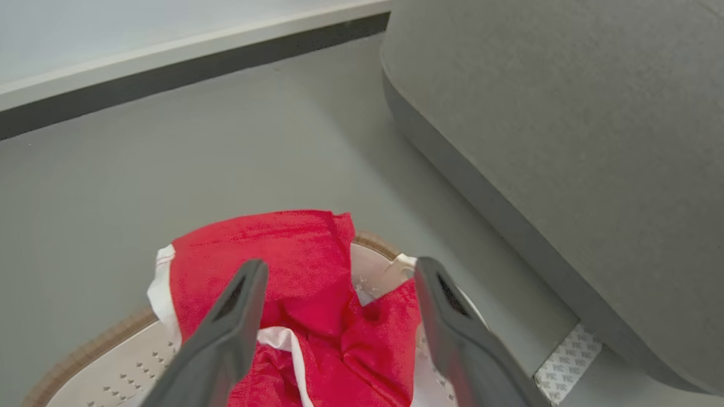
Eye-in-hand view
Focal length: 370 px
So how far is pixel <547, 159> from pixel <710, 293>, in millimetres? 171 mm
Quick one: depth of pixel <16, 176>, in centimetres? 40.8 cm
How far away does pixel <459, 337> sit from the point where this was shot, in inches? 3.0 in
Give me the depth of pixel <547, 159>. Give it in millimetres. 367 mm
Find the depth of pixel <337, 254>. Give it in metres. 0.288 m
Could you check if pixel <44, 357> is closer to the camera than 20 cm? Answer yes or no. no
